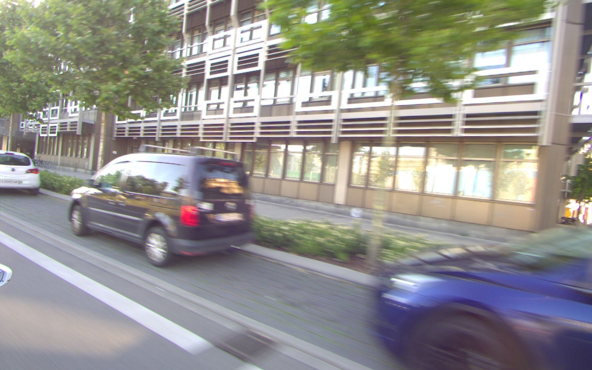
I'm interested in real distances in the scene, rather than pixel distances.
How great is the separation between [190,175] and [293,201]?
11948mm

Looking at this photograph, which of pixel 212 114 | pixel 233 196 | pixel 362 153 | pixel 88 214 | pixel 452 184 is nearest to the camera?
pixel 233 196

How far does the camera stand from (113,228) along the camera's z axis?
553 centimetres

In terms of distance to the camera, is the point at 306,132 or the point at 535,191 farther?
the point at 306,132

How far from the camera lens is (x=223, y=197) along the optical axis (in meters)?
5.05

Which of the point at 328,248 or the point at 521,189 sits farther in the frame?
the point at 521,189

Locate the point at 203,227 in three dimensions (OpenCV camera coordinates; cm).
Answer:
(-147, 51, 476)

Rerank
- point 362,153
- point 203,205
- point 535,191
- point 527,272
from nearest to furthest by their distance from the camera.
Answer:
point 527,272, point 203,205, point 535,191, point 362,153

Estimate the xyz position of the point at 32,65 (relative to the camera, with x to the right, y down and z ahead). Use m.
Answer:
(-8.67, -4.02, 9.95)

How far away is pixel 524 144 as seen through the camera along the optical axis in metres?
10.9

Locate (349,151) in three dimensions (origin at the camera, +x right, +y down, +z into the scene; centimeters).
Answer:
(249, -192, 1463)

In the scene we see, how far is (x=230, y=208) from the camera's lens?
5.11m

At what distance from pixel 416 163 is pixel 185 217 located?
16.3 meters

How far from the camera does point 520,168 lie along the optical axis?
10939 mm

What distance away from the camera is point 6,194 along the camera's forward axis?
11.2 metres

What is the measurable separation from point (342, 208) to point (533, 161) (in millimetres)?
7585

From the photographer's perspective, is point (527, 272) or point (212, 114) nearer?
point (527, 272)

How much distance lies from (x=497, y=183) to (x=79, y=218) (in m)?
12.9

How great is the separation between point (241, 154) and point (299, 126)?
5.34 meters

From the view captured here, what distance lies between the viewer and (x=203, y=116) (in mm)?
19513

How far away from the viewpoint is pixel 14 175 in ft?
34.1

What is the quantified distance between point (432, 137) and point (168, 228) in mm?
11196

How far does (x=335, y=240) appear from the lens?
242 inches
